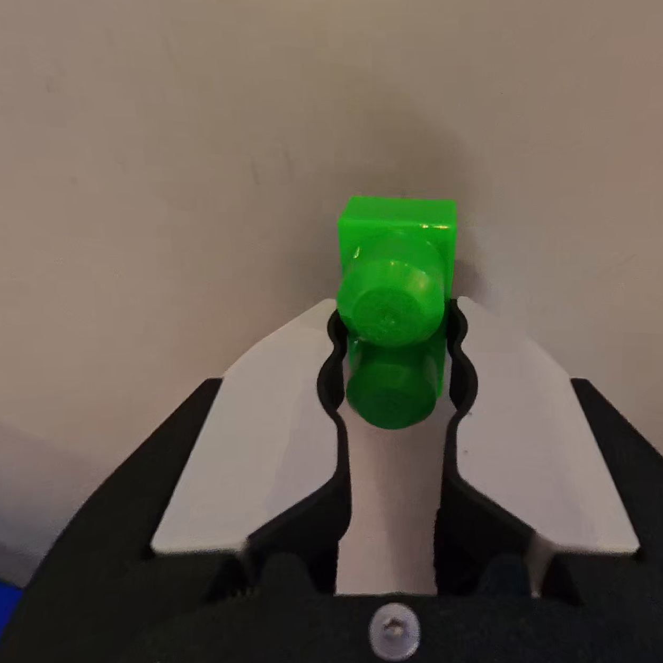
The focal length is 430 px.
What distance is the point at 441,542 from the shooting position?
0.207 meters

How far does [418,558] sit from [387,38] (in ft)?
0.728

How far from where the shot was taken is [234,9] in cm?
12.8

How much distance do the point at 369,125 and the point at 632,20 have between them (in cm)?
8.4

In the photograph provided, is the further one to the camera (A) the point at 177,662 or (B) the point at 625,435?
(B) the point at 625,435

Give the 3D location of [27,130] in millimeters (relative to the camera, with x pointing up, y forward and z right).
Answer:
(61, 149, -90)

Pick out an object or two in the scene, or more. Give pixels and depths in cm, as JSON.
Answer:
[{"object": "bright green two-stud mega block", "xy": [397, 233], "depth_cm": 10.8}]

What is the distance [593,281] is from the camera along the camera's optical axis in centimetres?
14.6

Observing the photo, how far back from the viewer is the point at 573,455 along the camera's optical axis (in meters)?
0.069

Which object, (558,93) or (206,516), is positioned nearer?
(206,516)

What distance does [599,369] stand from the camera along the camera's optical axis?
0.160 metres

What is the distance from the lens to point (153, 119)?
0.143 m

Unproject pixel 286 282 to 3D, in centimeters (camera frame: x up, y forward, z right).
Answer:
(1.7, 15.9, -1.4)

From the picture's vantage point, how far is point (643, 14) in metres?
0.113

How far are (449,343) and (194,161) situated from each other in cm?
10.0

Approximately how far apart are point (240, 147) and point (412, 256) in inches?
2.95

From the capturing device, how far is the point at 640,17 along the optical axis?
0.113 meters

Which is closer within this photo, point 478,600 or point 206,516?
point 478,600
